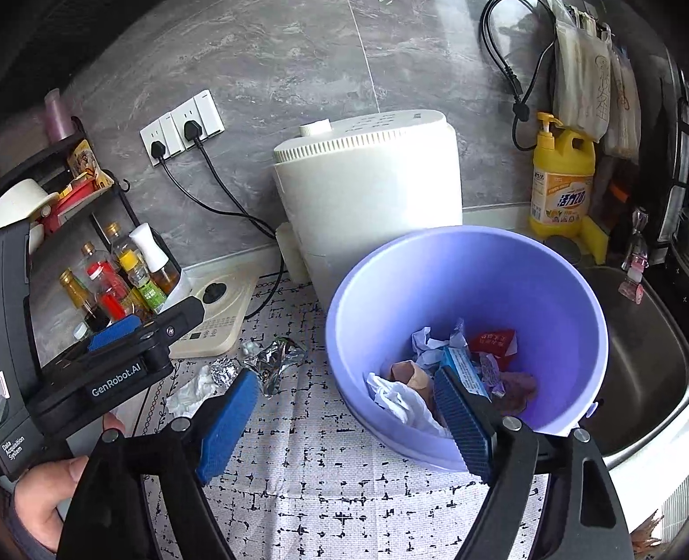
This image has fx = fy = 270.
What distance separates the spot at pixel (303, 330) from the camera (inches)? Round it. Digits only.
16
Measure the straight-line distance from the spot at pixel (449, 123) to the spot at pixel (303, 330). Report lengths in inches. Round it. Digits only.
16
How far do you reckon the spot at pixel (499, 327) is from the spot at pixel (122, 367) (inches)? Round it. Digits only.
12
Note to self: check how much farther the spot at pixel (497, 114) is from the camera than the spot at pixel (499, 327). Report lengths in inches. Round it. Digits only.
4
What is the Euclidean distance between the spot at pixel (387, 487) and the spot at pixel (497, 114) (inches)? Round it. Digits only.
22
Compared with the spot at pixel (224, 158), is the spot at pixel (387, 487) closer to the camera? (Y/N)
Y
